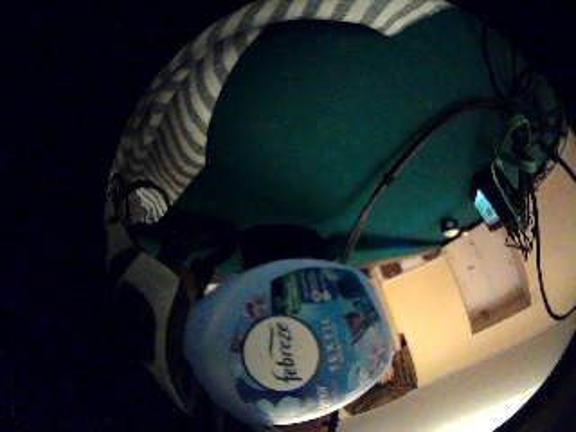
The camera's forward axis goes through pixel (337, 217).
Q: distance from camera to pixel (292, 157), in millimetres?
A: I'd estimate 102 millimetres.
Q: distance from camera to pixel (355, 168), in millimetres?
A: I'd estimate 125 millimetres.
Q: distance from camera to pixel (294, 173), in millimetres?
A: I'd estimate 115 millimetres.
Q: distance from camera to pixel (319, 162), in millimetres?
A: I'd estimate 112 millimetres.
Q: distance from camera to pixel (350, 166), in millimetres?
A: I'd estimate 122 millimetres.
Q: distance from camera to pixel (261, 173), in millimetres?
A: I'd estimate 105 millimetres.
